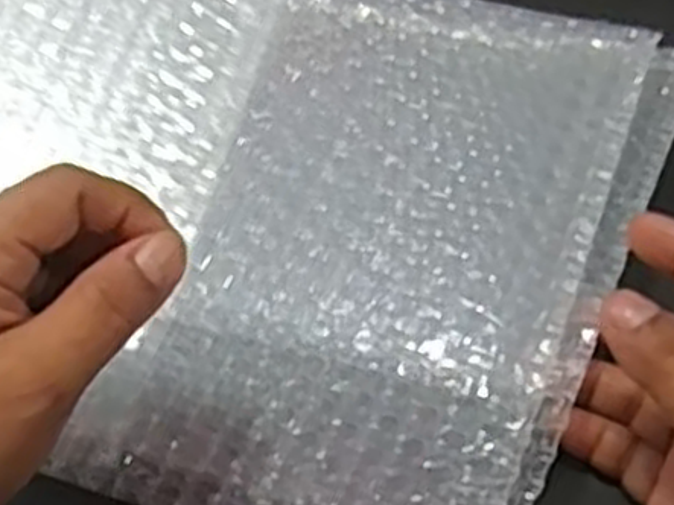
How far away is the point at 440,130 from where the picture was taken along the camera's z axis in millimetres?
389

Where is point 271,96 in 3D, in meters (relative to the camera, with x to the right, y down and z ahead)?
(-0.025, -0.059, 0.411)

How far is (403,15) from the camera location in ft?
1.414

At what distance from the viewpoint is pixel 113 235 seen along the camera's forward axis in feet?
0.976

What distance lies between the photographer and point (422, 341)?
1.136 ft

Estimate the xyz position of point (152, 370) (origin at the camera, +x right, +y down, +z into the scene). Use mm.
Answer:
(-61, 38, 366)

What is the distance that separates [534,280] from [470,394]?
0.044 m

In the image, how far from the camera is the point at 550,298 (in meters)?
0.347

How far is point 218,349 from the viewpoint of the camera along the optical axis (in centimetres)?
36.6

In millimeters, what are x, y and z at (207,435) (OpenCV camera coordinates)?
(-41, 57, 351)

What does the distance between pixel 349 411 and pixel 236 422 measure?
0.037 metres

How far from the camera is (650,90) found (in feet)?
1.345

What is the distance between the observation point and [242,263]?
37.9cm

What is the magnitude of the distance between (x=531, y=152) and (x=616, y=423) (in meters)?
0.097

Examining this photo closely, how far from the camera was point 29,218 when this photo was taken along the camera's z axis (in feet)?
0.933
